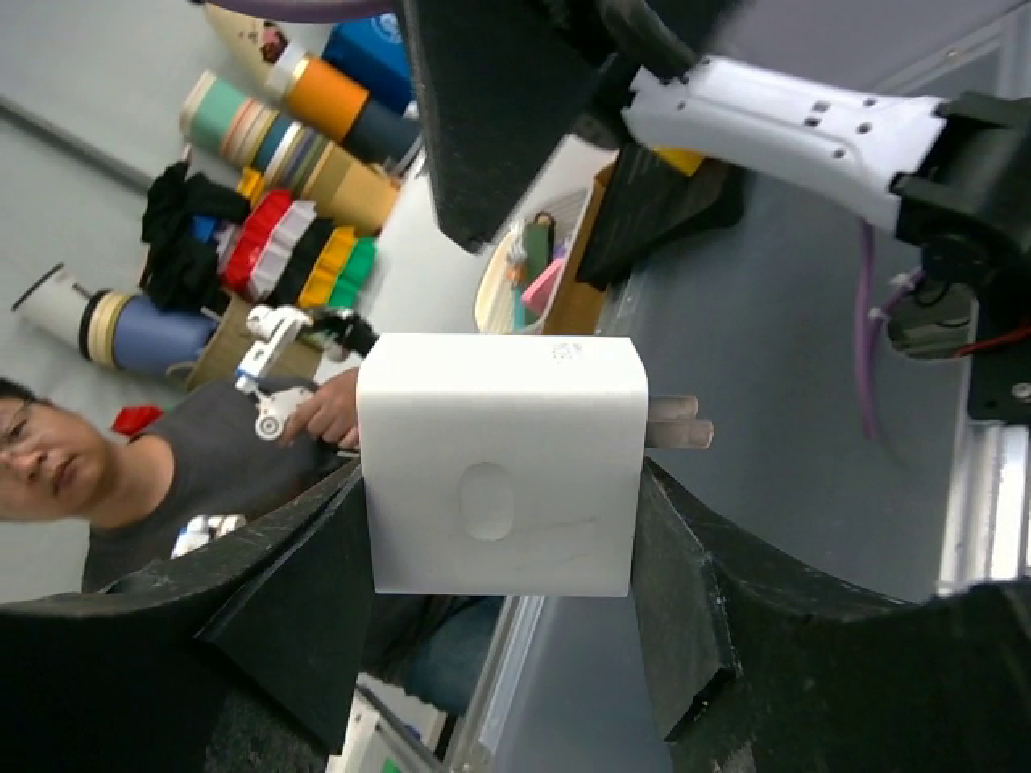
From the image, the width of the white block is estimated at 2.1in.
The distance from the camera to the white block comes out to 4.8in.
